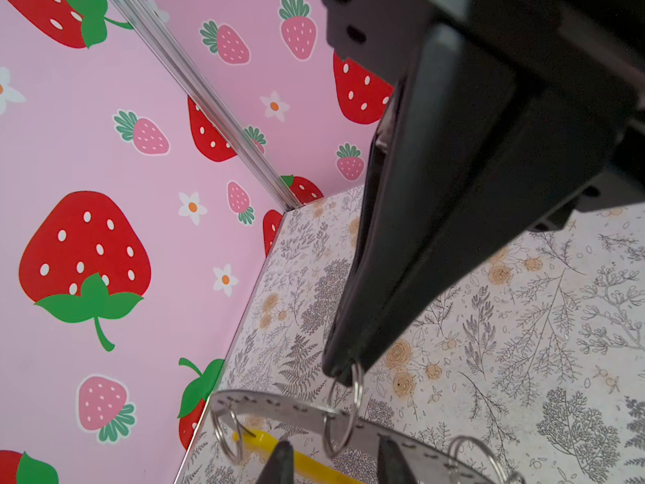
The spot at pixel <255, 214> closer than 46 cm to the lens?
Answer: No
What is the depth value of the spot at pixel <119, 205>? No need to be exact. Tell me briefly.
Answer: That's 59 cm.
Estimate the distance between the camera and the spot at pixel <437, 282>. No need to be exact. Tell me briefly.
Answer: Close to 8 cm.
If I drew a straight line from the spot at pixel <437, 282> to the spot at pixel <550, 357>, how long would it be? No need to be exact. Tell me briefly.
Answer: Just about 35 cm.
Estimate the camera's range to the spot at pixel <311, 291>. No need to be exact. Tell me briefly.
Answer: 62 cm or so.
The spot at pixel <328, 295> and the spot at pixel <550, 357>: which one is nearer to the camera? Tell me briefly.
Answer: It looks like the spot at pixel <550, 357> is nearer.
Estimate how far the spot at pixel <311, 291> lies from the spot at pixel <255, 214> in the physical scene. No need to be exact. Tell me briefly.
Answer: About 29 cm, straight-line.
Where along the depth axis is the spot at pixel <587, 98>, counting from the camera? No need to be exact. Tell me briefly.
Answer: Close to 7 cm.
